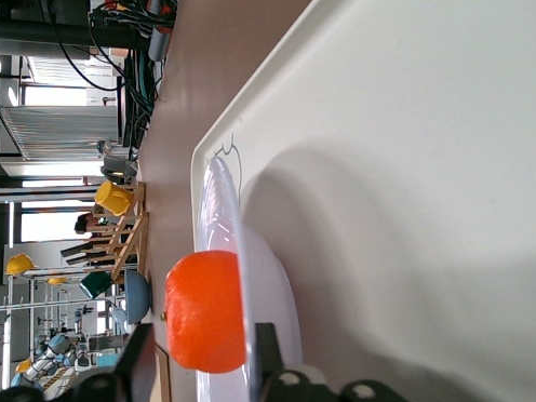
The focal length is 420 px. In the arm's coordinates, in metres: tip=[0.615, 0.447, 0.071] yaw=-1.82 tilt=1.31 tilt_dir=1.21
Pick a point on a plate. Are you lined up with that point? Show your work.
Plate: pixel (272, 297)
Spot straight below the gripper: (348, 326)
Gap right in the image: about -0.011 m
Gap up in the image: about 0.013 m
Image right, in the arm's axes = (cos(yaw), sin(yaw)) = (cos(-1.82), sin(-1.82)) = (-0.247, -0.969)
Image up, in the arm's axes = (-sin(yaw), cos(yaw)) = (0.969, -0.247)
Move = gap right * image right + gap up * image up = -0.011 * (-0.247, -0.969) + 0.013 * (0.969, -0.247) = (0.015, 0.007) m
Goal = tip + move = (0.615, 0.447) + (0.015, 0.007) = (0.630, 0.454) m
Distance to move = sqrt(0.015^2 + 0.007^2) = 0.017 m
Lined up (within 0.02 m)? 0.017 < 0.02, so yes
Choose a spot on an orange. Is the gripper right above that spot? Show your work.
Orange: pixel (204, 310)
Spot straight below the gripper: (348, 326)
Gap right in the image: about -0.037 m
Gap up in the image: about 0.002 m
Image right, in the arm's axes = (cos(yaw), sin(yaw)) = (cos(-1.82), sin(-1.82)) = (-0.247, -0.969)
Image up, in the arm's axes = (-sin(yaw), cos(yaw)) = (0.969, -0.247)
Move = gap right * image right + gap up * image up = -0.037 * (-0.247, -0.969) + 0.002 * (0.969, -0.247) = (0.011, 0.035) m
Goal = tip + move = (0.615, 0.447) + (0.011, 0.035) = (0.626, 0.482) m
Distance to move = sqrt(0.011^2 + 0.035^2) = 0.037 m
Lined up (within 0.02 m)? 0.037 >= 0.02, so no
